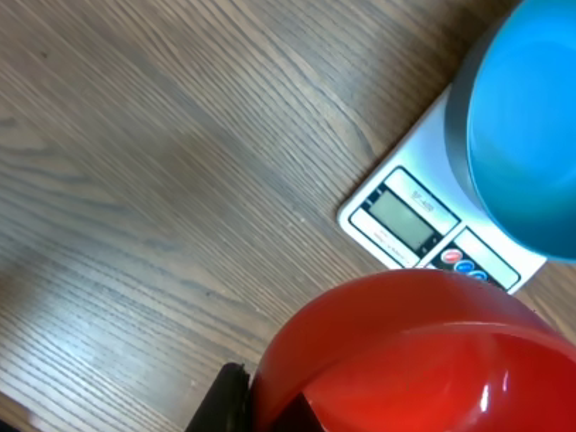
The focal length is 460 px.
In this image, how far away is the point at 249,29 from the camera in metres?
0.319

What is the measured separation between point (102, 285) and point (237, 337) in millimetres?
113

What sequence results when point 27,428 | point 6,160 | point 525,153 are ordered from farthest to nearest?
point 27,428
point 525,153
point 6,160

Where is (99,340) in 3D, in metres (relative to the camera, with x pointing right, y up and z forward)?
(-0.148, -0.098, 0.352)

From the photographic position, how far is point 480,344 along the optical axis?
0.312 feet

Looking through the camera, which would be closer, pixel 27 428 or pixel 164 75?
pixel 164 75

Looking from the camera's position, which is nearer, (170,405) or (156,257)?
(156,257)

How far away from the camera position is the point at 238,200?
1.128 ft

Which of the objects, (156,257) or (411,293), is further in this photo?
(156,257)

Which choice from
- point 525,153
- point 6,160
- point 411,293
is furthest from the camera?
point 525,153

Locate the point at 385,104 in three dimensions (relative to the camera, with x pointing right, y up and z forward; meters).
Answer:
(0.071, 0.082, 0.345)

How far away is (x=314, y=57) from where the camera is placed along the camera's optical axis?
330 mm

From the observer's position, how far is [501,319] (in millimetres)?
69

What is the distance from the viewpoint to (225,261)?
0.353 meters

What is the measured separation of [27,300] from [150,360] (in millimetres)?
105

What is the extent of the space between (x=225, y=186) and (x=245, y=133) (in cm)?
4.1

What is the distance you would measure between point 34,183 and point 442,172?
29.3 cm

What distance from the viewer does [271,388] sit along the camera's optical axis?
0.248 feet

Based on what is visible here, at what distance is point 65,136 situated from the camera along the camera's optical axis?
31.6cm

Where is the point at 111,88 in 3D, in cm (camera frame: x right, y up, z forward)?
(-12.2, 8.8, 31.3)

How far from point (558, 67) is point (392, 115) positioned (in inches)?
4.39

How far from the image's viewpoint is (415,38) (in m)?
0.338

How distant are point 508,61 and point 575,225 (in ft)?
0.386
